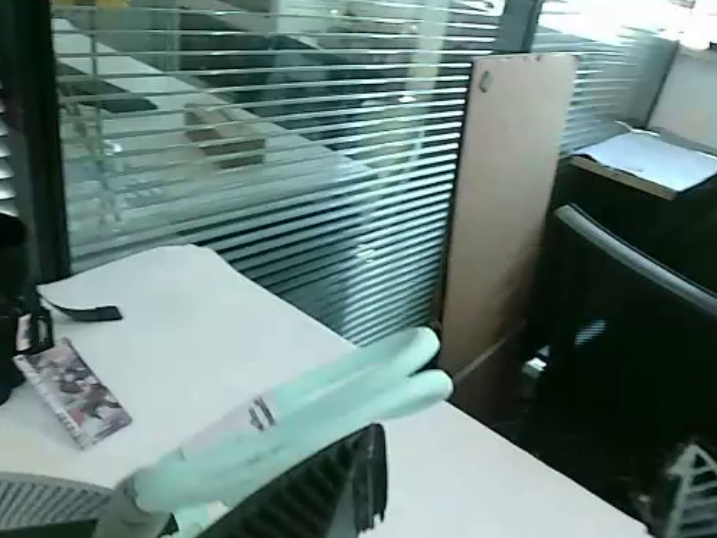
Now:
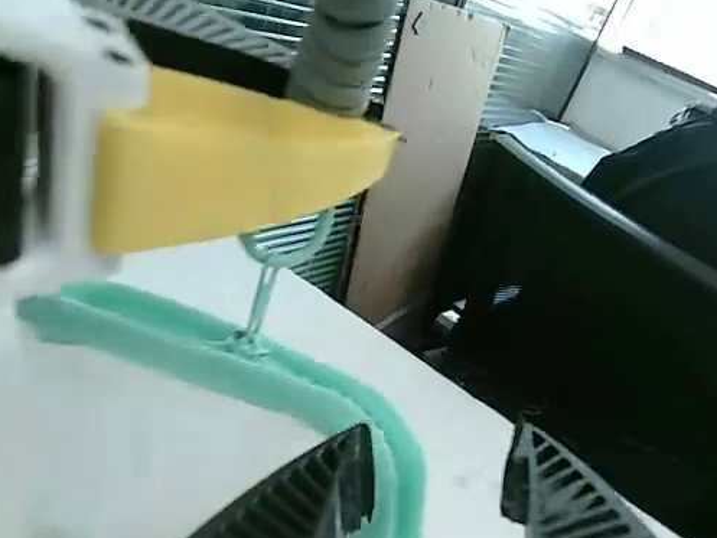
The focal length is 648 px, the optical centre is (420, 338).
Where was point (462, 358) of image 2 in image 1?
[554, 403]
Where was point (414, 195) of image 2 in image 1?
[500, 234]
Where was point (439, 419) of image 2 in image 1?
[524, 489]
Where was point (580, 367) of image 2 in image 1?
[669, 413]
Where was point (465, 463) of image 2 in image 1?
[550, 534]
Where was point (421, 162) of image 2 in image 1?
[504, 203]
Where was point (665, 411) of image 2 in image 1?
out of view
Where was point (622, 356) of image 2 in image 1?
[708, 404]
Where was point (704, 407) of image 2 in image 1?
out of view
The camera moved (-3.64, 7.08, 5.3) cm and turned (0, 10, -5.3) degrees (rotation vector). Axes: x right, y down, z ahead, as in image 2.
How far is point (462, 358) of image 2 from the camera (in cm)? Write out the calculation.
Same point in image 1: (554, 403)
Lens distortion: small
Without the rotation = (554, 403) rotated by (0, -10, 5.3) degrees = (433, 408)
Disparity in y = 408 - 358 = 50 px
Pixels from centre = 408 - 338 = 70 px
Depth = (focal length * move down - pixels from centre * move ahead) / disparity = (648 * 7.08 - 70 * 5.3) / 50 = (4587.84 - 371) / 50 = 4216.84 / 50 = 84.3 cm
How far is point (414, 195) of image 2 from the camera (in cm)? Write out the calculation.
Same point in image 1: (500, 234)
Lens distortion: small
Without the rotation = (500, 234) rotated by (0, -10, 5.3) degrees = (396, 237)
Disparity in y = 237 - 195 = 42 px
Pixels from centre = 237 - 338 = -101 px
Depth = (focal length * move down - pixels from centre * move ahead) / disparity = (648 * 7.08 - (-101) * 5.3) / 42 = (4587.84 - (-535.3)) / 42 = 5123.14 / 42 = 122.0 cm
